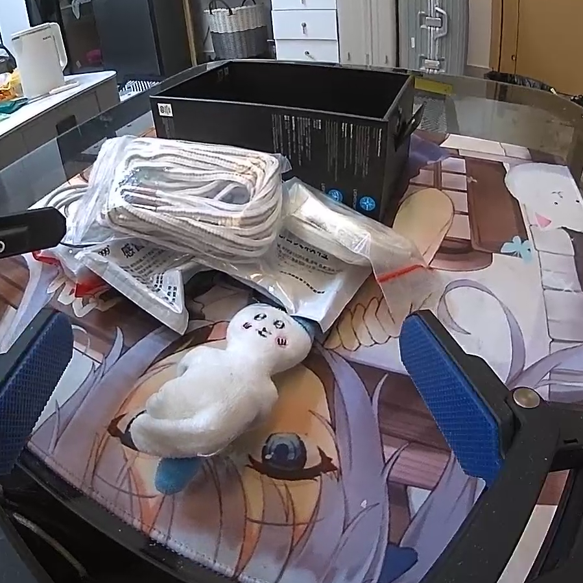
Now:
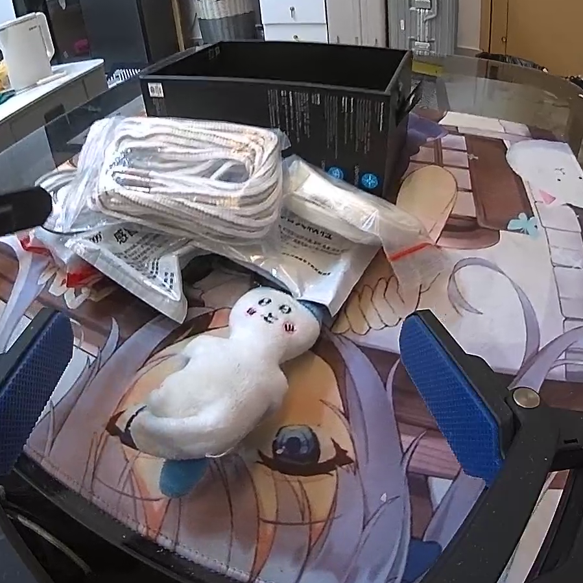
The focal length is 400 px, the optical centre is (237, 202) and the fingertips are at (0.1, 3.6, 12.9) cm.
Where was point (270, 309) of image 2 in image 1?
[265, 324]
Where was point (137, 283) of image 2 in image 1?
[141, 295]
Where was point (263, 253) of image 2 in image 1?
[261, 271]
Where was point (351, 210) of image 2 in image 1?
[345, 233]
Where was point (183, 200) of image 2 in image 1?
[187, 219]
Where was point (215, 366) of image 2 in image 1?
[211, 374]
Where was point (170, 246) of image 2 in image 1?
[174, 261]
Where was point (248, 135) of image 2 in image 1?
[250, 159]
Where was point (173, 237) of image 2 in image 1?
[177, 253]
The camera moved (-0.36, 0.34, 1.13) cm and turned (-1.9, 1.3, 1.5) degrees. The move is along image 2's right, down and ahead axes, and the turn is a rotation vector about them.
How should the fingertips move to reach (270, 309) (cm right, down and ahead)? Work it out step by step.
Same point in image 1: (265, 324)
Lens distortion: small
With the camera's turn undone = (265, 324) rotated by (1.9, -1.3, -1.5) degrees = (259, 309)
Parallax in x = 259 - 270 = -11 px
Pixels from centre = 259 - 237 = 22 px
Depth = (focal length * move right - pixels from centre * move ahead) / parallax = (400 * (-0.36) - 22 * 1.13) / (-11) = (-144 - 24.86) / (-11) = -168.86 / (-11) = 15.4 cm
Right of the camera = (x - centre x) * depth / focal length = (270 - 237) * 15.4 / 400 = 1.3 cm
Down from the camera = (y - centre y) * depth / focal length = (309 - 202) * 15.4 / 400 = 4.1 cm
Offset = (right, down, depth) - fingertips = (1.3, 4.1, 15.4) - (0.1, 3.6, 12.9) = (1.2, 0.5, 2.5) cm
Between the fingers? no
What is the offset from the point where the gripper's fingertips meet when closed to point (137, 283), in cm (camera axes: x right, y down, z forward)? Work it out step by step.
Same point in image 1: (141, 295)
Lens distortion: small
With the camera's turn undone = (141, 295) rotated by (1.9, -1.3, -1.5) degrees = (134, 284)
Parallax in x = 134 - 137 = -3 px, too small to triangulate
Depth by eye ≈ 17.6 cm
Right of the camera ≈ -4.6 cm
Down from the camera ≈ 3.7 cm
Offset = (right, down, depth) - fingertips = (-4.6, 3.7, 17.6) - (0.1, 3.6, 12.9) = (-4.7, 0.1, 4.7) cm
Between the fingers? no
